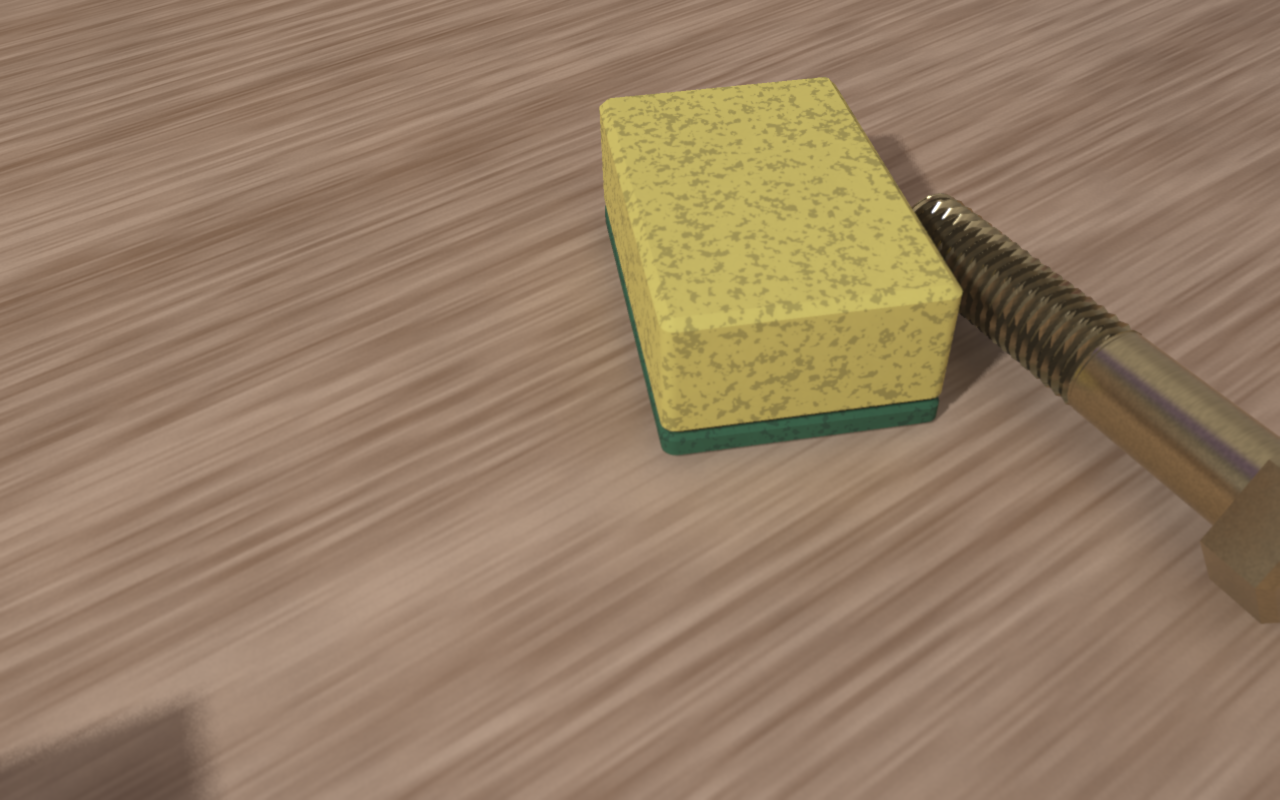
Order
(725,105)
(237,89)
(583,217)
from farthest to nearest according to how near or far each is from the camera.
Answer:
(237,89)
(583,217)
(725,105)

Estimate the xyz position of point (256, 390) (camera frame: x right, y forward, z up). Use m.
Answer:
(-0.086, 0.252, 0.002)

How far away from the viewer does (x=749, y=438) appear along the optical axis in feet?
0.762

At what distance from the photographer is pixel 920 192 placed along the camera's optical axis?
0.305 m

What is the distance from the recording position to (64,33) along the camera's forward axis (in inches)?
15.47

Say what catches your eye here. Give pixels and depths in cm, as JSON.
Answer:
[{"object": "bolt", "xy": [1127, 397], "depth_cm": 21.2}]

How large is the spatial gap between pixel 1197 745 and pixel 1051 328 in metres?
0.084

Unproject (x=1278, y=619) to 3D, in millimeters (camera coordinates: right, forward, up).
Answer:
(111, 196, -38)

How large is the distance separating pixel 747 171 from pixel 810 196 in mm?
16

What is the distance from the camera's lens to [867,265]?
0.221 meters

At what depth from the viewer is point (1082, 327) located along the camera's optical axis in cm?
22.3

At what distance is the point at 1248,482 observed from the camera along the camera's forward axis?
194 millimetres

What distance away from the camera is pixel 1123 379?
0.701 feet

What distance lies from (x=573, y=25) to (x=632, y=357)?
0.178m

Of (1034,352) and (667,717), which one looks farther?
(1034,352)

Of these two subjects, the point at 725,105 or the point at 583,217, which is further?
the point at 583,217

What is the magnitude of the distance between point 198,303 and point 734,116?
0.452 ft

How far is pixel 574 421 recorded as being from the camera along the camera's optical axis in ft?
0.794
